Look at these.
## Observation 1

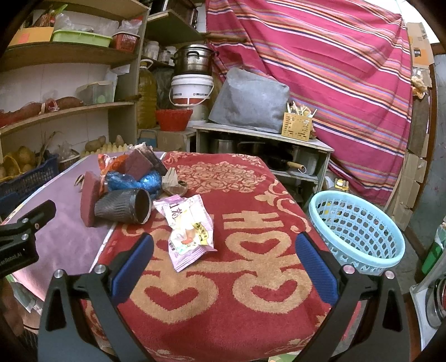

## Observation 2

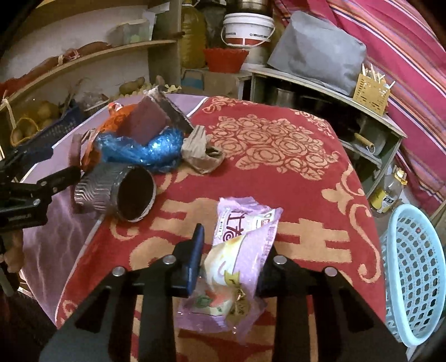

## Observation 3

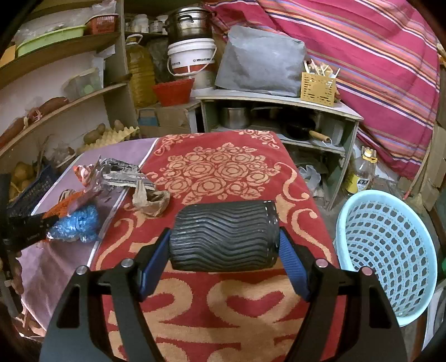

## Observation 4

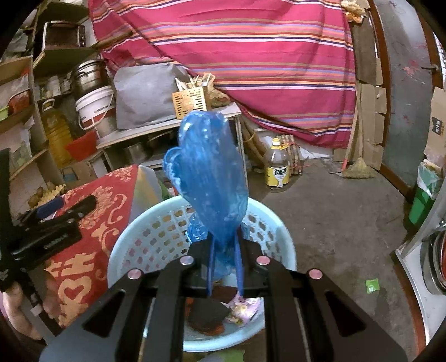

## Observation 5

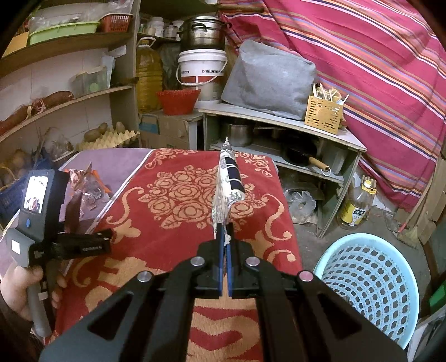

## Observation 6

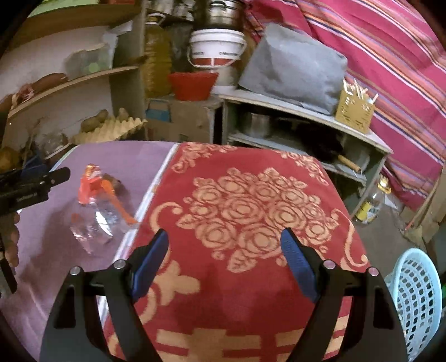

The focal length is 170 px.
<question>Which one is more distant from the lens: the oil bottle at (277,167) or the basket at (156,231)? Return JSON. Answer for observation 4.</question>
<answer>{"answer": "oil bottle"}</answer>
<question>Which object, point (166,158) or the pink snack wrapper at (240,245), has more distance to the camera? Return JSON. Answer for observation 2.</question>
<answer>{"answer": "point (166,158)"}</answer>
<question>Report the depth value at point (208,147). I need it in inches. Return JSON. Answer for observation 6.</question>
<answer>{"answer_in": 14.2}</answer>
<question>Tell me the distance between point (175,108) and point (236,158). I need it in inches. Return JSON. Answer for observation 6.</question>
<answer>{"answer_in": 17.1}</answer>
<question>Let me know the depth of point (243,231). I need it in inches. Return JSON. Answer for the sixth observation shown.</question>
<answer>{"answer_in": 8.5}</answer>
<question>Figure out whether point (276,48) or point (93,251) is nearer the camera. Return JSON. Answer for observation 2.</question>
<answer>{"answer": "point (93,251)"}</answer>
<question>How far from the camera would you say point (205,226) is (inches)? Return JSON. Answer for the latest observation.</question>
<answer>{"answer_in": 8.6}</answer>
